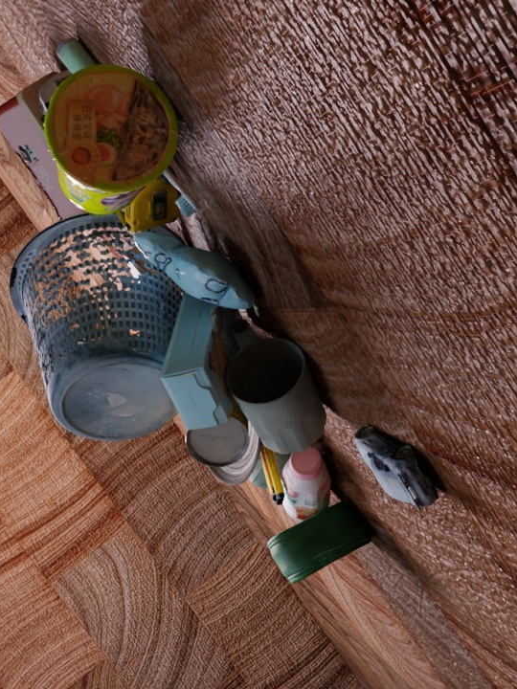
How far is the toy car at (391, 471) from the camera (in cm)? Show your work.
Edge pixels: (370, 425), (424, 507)
Real size ≈ 9.0 cm
Size in the image = √((424 - 370)² + (507 - 425)²) = 98 px
Focal length ≈ 880 px
Distance from the camera = focal length · real size / size in the image = 880 · 9.0 / 98 = 80.8 cm
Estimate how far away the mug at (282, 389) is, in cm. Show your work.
Edge pixels: (254, 339), (296, 452)
Real size ≈ 12.9 cm
Size in the image = √((296 - 254)² + (452 - 339)²) = 121 px
Distance from the camera = focal length · real size / size in the image = 880 · 12.9 / 121 = 93.8 cm
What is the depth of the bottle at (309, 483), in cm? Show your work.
Edge pixels: (305, 449), (307, 518)
Real size ≈ 9.3 cm
Size in the image = √((307 - 305)² + (518 - 449)²) = 69 px
Distance from the camera = focal length · real size / size in the image = 880 · 9.3 / 69 = 118.6 cm
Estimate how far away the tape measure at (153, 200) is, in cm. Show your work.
Edge pixels: (126, 226), (177, 192)
Real size ≈ 6.5 cm
Size in the image = √((177 - 126)² + (226 - 192)²) = 61 px
Distance from the camera = focal length · real size / size in the image = 880 · 6.5 / 61 = 93.8 cm
